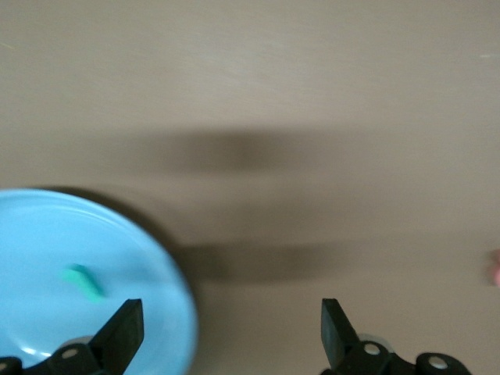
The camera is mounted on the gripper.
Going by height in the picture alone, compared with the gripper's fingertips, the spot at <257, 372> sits lower.
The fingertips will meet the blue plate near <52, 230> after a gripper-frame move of 12.8 cm to the left, 3.1 cm up and 4.6 cm forward.
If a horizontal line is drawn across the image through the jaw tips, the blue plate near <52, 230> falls above it.
